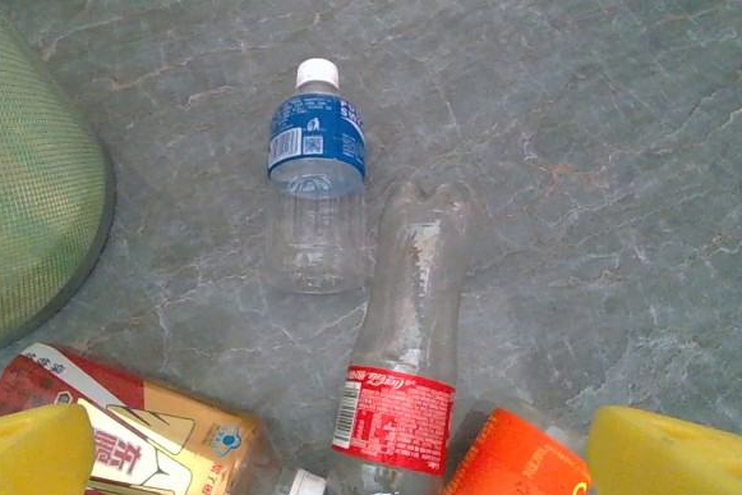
Which object is closer to the gripper's fingertips, the blue-label bottle at (317, 183) or the orange-wrapped bottle at (506, 490)?

The orange-wrapped bottle.

In a straight line, is the red-label bottle at (404, 375) more than 24 cm from where the gripper's fingertips are? Return a boolean.

False

